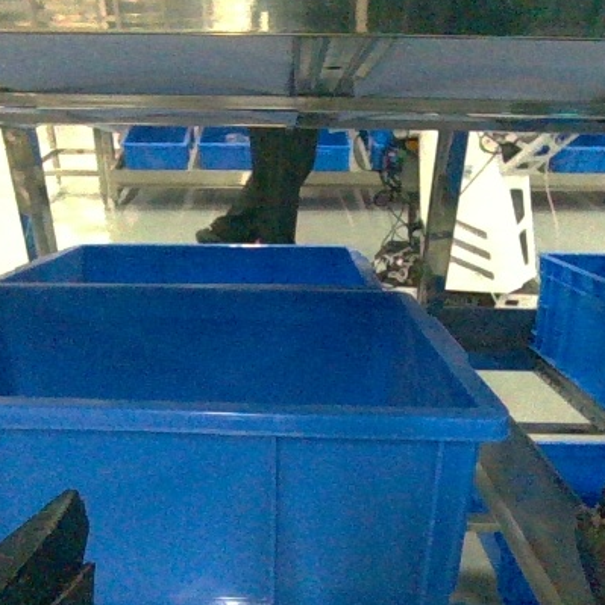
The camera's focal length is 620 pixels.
the blue box at (266, 446) left/right of gripper ... left
the blue box at (266, 446) depth (from camera) (centimetres) ... 36
